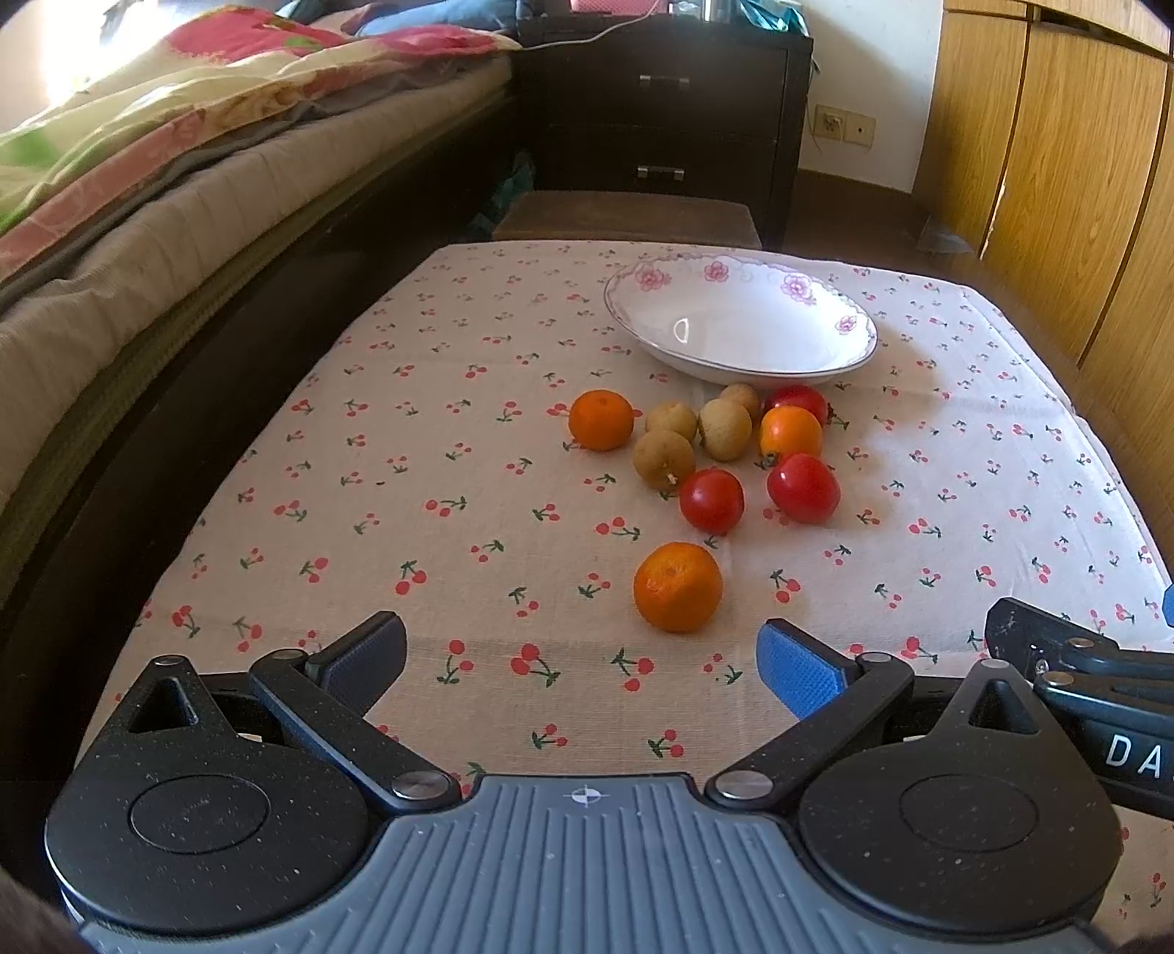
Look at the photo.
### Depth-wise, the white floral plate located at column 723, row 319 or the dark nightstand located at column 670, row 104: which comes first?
The white floral plate is the nearer one.

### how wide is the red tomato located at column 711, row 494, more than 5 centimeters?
no

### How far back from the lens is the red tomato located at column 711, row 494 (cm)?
The red tomato located at column 711, row 494 sits about 23.4 centimeters away.

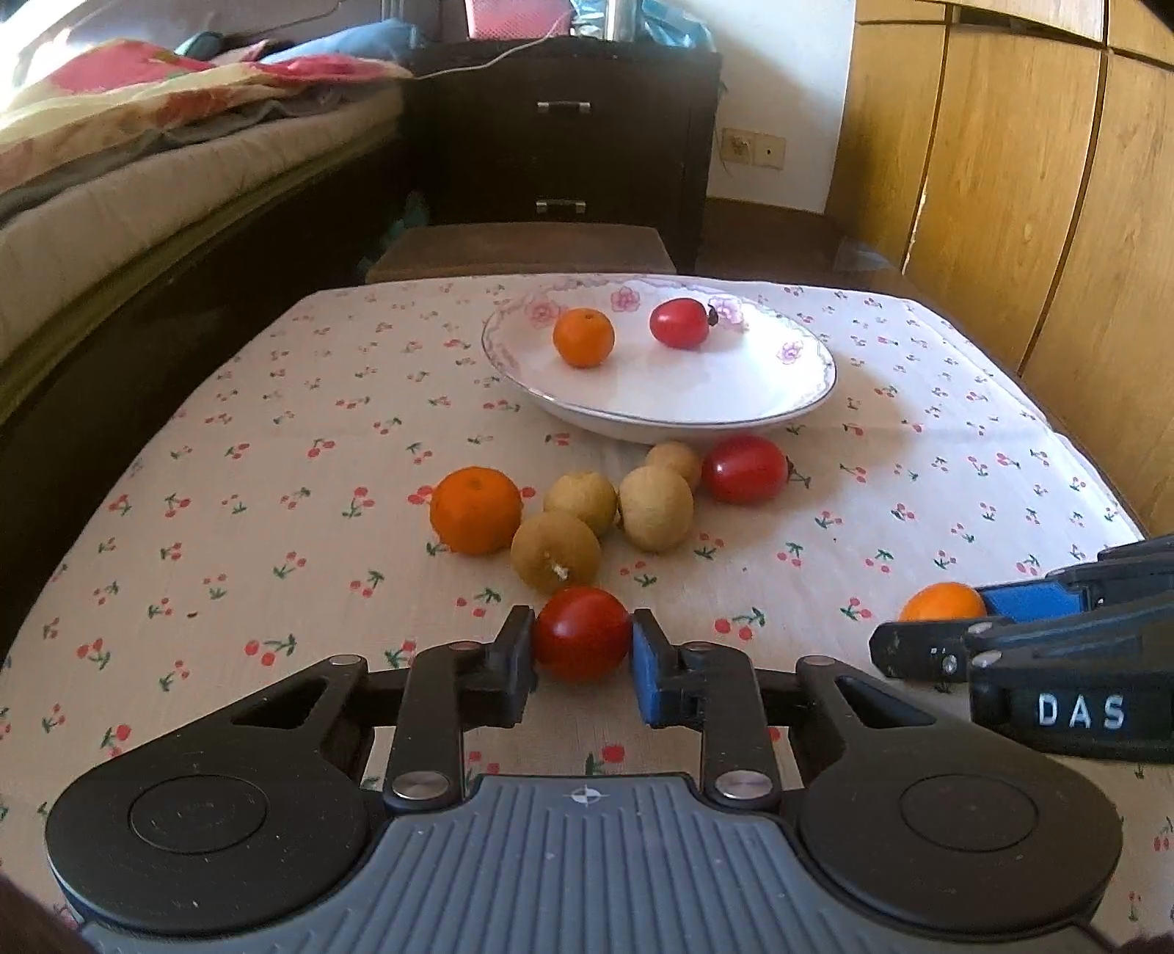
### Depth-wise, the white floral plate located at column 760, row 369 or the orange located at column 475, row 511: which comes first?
The orange is the nearer one.

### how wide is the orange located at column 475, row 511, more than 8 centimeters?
no

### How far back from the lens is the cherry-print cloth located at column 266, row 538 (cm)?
The cherry-print cloth located at column 266, row 538 sits about 19.3 centimeters away.

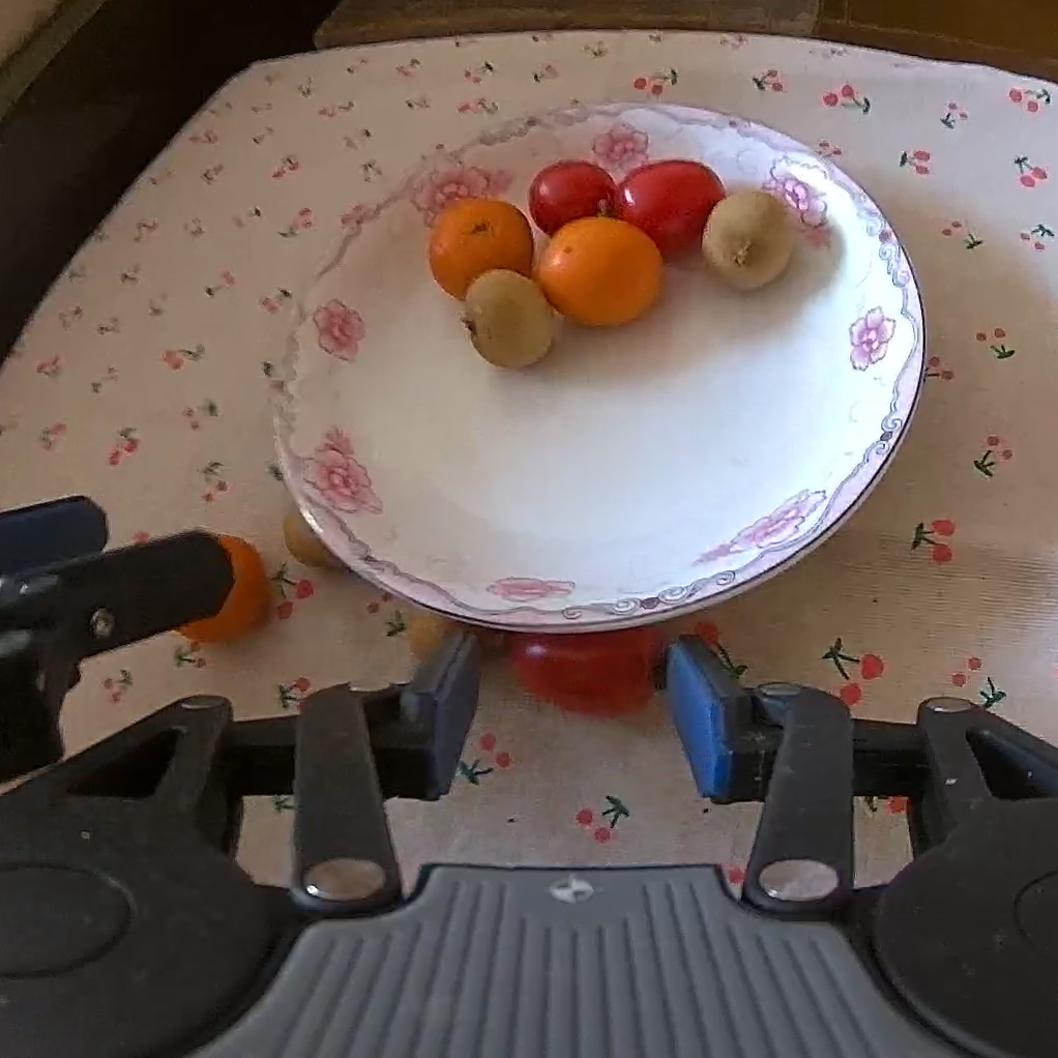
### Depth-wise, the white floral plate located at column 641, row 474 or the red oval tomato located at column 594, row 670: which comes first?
The red oval tomato is the nearer one.

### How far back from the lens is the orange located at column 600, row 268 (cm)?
The orange located at column 600, row 268 sits about 21.5 centimeters away.

